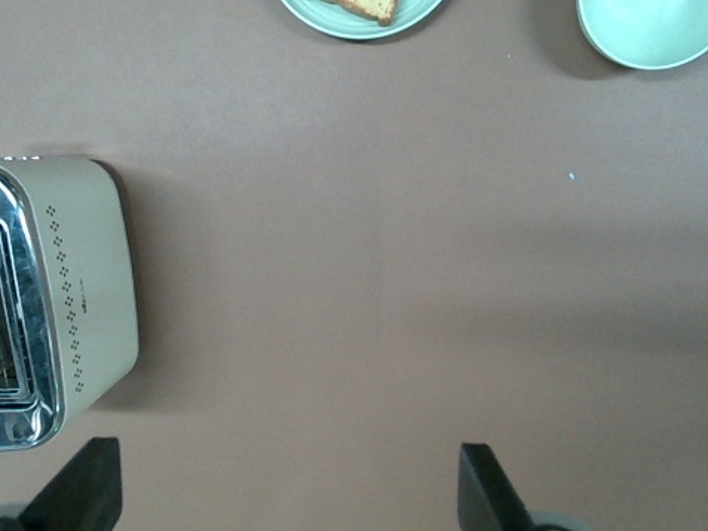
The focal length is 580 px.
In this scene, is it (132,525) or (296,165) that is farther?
(132,525)

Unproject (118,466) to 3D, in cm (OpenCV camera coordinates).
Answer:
(-6.2, 5.3, 14.8)

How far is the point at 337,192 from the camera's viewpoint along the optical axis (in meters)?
0.600

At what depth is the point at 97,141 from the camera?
1.980ft

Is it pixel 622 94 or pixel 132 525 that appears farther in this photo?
pixel 132 525

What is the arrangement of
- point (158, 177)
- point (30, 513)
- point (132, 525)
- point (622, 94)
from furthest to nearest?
point (132, 525), point (158, 177), point (622, 94), point (30, 513)

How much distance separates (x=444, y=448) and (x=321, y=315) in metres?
0.205

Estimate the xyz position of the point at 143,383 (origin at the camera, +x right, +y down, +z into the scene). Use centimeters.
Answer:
(-24.4, 13.7, 65.6)

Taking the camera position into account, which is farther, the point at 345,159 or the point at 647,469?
the point at 647,469

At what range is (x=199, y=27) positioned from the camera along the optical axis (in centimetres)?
57.5

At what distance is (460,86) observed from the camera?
0.573 metres

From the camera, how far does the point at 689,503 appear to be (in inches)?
25.41

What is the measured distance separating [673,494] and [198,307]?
561 millimetres

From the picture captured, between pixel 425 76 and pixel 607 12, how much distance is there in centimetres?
17.6

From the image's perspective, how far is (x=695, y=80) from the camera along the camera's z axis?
56.0 cm

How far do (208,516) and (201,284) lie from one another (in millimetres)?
288

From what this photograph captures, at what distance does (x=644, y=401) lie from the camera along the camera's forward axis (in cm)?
62.6

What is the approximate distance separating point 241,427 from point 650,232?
1.600 feet

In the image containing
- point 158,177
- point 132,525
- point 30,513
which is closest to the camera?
point 30,513

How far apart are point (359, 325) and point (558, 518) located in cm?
31.4

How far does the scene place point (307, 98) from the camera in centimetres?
58.3

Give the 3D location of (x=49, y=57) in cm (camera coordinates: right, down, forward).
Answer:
(-32.3, -22.1, 58.8)

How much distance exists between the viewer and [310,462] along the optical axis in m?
0.664
